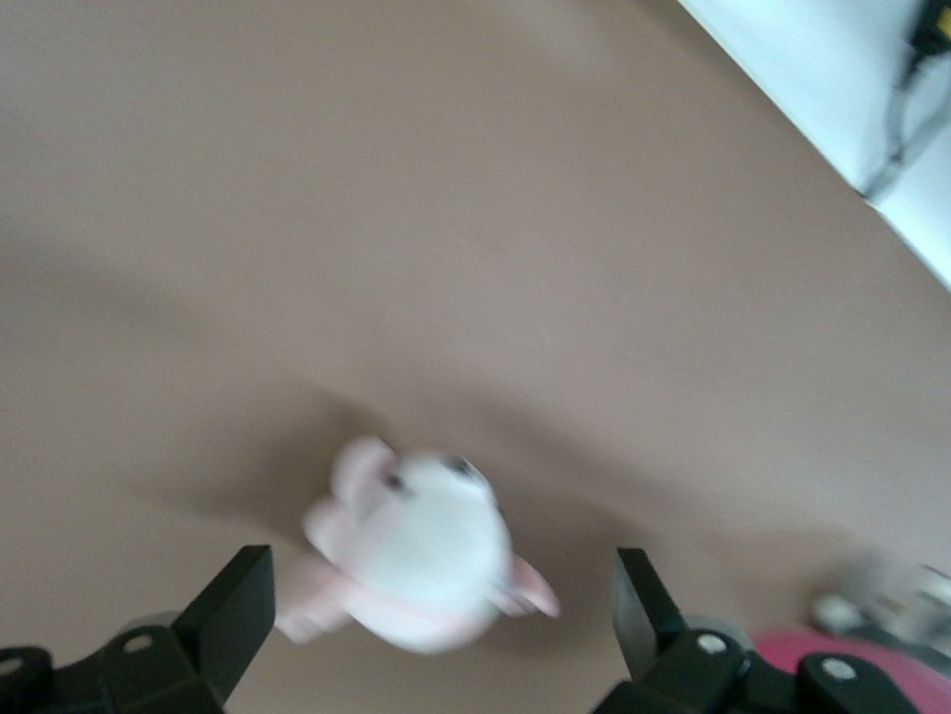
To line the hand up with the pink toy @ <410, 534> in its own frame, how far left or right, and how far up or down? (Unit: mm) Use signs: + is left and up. [+27, -43]
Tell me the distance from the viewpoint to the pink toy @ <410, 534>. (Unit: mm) 312
